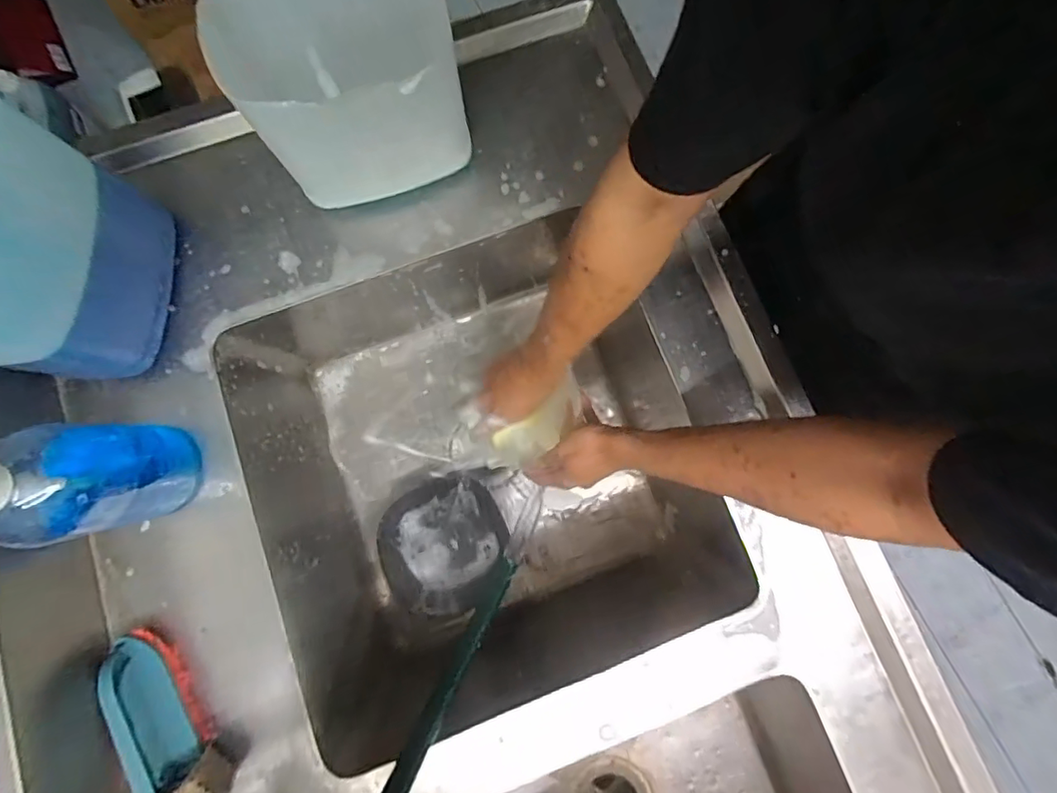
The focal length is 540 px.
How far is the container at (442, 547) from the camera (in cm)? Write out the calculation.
Edges: (443, 476), (443, 618)
Real size ≈ 21.0 cm
Size in the image = 618 − 476 = 142 px
Distance = focal length × real size / size in the image = 540 × 21.0 / 142 = 79.9 cm
